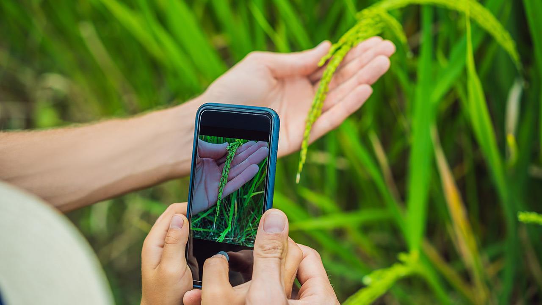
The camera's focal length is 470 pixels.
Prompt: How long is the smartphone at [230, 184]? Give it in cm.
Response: 14 cm

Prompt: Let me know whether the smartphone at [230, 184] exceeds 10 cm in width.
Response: No

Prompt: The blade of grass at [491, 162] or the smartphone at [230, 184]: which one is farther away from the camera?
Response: The blade of grass

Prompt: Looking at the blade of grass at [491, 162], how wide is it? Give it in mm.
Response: 13 mm

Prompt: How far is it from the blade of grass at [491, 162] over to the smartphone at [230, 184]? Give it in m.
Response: 0.28 m

